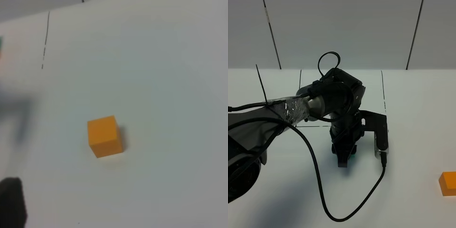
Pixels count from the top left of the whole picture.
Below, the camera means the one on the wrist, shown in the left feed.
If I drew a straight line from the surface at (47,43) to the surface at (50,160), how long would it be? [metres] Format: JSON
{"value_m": 0.30}

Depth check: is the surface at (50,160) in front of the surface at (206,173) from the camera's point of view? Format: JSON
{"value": false}

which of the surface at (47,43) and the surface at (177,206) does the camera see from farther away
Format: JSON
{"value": "surface at (47,43)"}

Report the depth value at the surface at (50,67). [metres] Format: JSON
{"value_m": 0.57}

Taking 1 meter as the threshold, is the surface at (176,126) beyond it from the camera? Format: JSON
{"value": false}

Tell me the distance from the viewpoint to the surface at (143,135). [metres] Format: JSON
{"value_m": 0.42}

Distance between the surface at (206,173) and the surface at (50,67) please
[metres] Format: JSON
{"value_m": 0.36}

